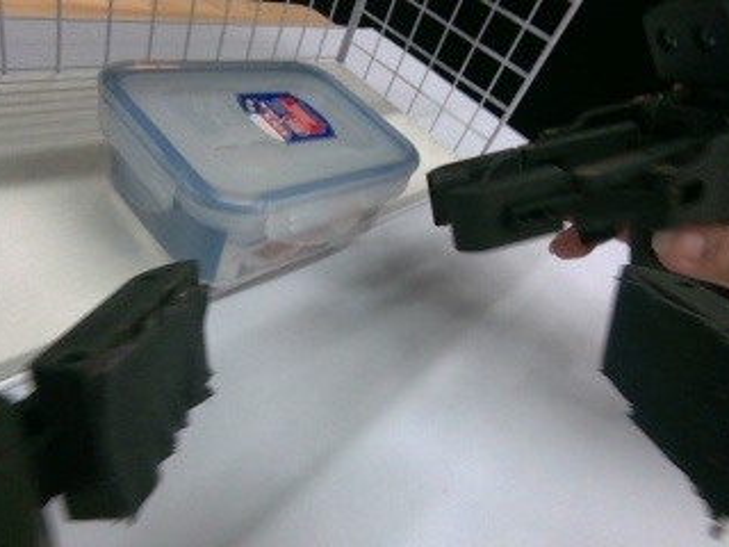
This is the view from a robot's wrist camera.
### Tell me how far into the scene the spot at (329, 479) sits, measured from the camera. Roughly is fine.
18 cm

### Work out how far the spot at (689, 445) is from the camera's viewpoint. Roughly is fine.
8 cm

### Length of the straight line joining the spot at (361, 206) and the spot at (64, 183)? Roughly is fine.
13 cm

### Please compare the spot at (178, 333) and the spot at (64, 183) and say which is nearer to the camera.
the spot at (178, 333)

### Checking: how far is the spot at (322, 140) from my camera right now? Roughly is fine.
21 cm

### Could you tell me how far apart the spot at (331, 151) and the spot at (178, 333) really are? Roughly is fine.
14 cm

